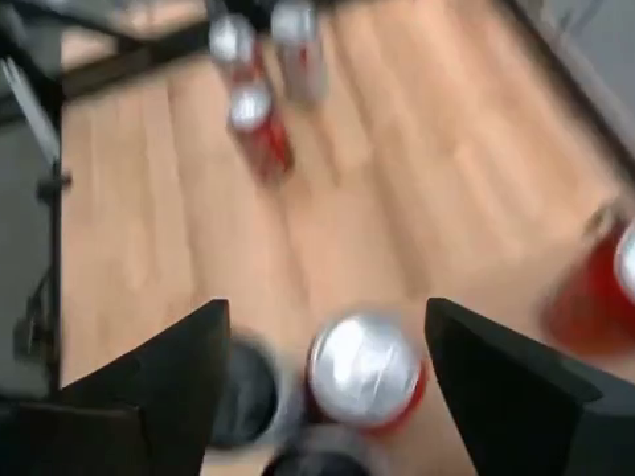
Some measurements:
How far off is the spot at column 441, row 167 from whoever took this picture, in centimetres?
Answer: Roughly 56.4 cm.
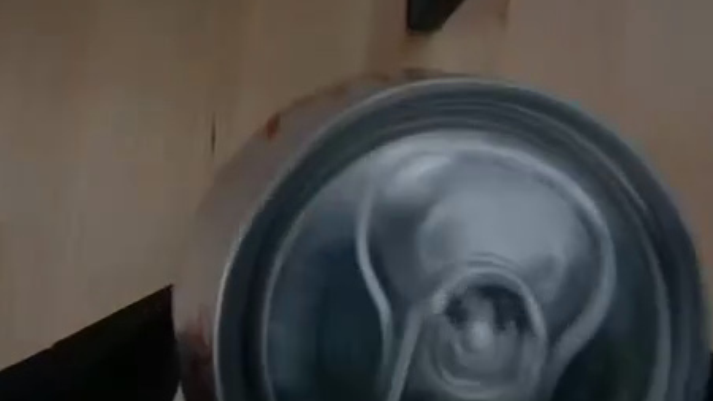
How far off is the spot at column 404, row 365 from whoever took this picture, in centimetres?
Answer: Roughly 6.7 cm.
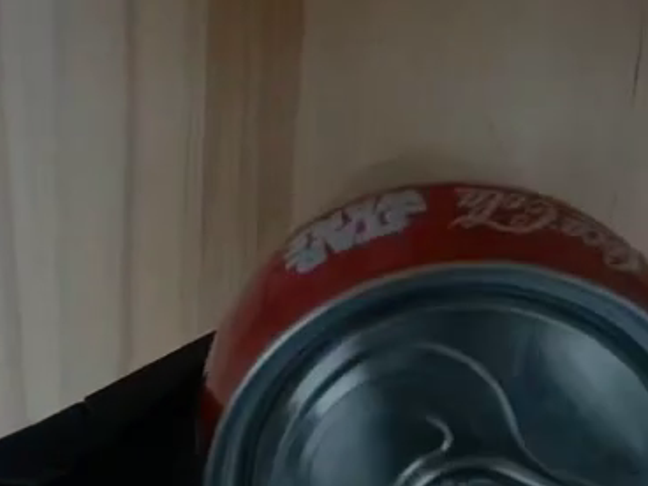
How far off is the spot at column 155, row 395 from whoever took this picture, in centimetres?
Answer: Roughly 7.9 cm.
